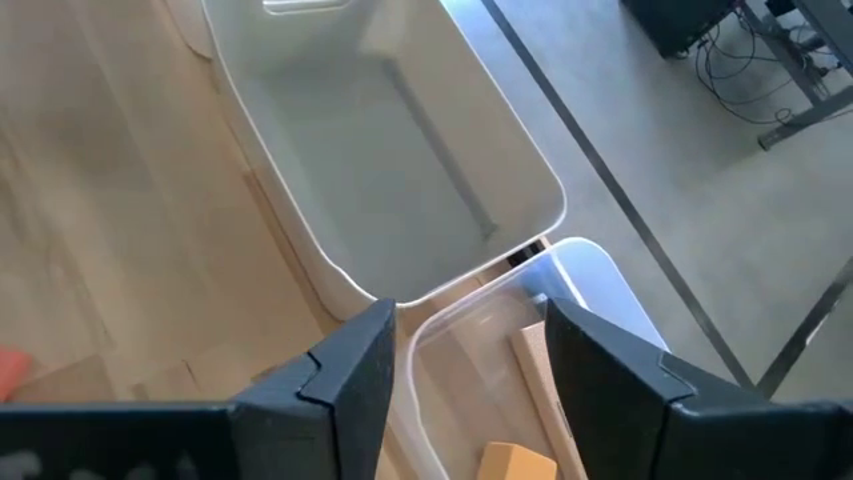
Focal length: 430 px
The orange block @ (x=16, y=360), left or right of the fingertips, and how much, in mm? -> 187 left
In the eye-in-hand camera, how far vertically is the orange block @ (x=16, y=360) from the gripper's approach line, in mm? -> 55 down
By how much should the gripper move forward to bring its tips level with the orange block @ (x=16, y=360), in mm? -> 56
